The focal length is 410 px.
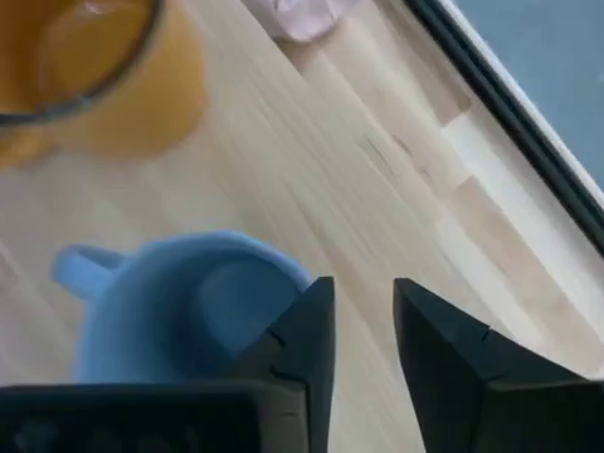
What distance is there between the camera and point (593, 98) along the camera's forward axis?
124.7cm

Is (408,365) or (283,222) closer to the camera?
(408,365)

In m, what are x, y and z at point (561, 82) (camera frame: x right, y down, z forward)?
(0.838, -0.466, 1.252)

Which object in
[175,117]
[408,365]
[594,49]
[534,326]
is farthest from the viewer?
[594,49]

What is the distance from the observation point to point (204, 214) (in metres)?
0.244

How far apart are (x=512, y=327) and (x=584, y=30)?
136.7 centimetres

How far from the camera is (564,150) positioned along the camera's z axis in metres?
0.377

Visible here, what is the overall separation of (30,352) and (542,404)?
0.448 m

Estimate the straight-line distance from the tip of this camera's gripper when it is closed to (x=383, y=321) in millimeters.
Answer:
138

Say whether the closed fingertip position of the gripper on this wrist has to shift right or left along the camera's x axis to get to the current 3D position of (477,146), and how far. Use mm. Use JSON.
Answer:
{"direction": "right", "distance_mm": 153}

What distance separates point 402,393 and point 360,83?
28.6cm

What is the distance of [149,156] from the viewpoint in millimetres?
246

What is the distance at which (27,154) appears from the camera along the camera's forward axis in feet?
0.740

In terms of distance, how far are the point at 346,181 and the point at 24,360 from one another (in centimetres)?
34.3

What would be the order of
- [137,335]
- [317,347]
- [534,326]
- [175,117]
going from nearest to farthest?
[317,347], [137,335], [175,117], [534,326]

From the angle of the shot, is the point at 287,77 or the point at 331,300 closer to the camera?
the point at 331,300

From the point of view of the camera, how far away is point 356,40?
399mm

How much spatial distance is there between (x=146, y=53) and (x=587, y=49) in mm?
1571

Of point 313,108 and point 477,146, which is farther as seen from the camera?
point 477,146

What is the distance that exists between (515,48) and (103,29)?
137.7 cm

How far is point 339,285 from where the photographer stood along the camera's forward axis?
0.240 m

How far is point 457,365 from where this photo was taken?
0.209ft

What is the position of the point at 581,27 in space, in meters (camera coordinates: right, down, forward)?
(0.922, -0.658, 1.268)

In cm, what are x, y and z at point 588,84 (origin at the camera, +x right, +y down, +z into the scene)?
(92.9, -46.0, 125.1)

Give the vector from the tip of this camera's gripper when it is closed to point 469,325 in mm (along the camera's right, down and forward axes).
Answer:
(12, 0, -34)

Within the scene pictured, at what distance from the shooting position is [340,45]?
0.400 metres

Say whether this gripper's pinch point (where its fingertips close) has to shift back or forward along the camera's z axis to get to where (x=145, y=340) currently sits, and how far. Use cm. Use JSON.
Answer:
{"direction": "forward", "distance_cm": 7.3}
